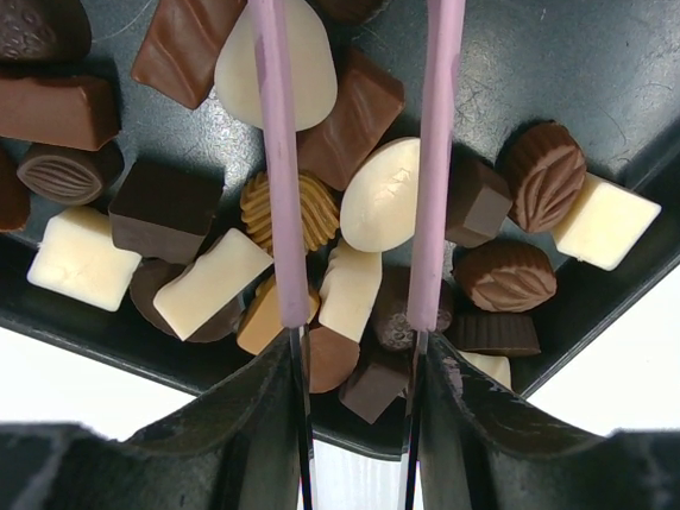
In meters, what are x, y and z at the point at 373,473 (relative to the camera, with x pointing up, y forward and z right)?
(-0.111, 0.258, 0.017)

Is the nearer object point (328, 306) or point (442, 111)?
point (442, 111)

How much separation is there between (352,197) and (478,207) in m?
0.038

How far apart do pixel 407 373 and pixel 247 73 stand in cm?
11.5

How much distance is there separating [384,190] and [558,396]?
149mm

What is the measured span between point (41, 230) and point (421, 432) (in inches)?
5.41

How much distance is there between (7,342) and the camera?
0.648 ft

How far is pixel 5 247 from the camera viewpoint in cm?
17.0

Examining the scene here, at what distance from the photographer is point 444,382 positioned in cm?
9.4

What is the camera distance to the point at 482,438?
6.4 centimetres

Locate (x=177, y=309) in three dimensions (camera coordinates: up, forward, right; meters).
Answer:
(-0.016, 0.153, -0.047)

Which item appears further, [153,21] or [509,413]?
[153,21]

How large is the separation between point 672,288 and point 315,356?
5.88 inches

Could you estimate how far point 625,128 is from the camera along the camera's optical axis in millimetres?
165

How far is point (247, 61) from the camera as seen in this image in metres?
0.129

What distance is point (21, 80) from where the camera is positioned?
0.427 ft

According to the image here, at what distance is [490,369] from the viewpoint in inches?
7.46

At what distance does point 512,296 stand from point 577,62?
0.260ft

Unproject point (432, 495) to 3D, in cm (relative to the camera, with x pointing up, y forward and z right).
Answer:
(-4.7, 9.9, 1.8)

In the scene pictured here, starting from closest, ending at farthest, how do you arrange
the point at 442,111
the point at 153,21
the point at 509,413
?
the point at 509,413 < the point at 442,111 < the point at 153,21

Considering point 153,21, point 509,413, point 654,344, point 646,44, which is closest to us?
point 509,413

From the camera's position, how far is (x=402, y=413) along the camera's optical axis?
8.67 inches

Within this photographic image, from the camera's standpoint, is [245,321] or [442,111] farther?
[245,321]
